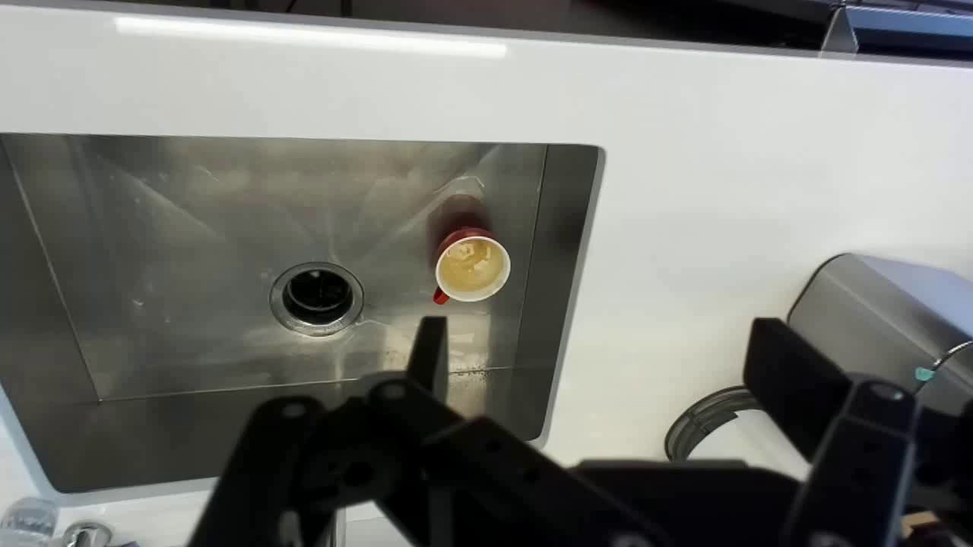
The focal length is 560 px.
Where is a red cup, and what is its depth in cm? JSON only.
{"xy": [473, 267], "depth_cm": 71.6}
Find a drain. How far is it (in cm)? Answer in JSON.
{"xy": [316, 298], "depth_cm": 72.8}
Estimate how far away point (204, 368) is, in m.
0.74
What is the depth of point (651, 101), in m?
0.50
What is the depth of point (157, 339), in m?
0.70
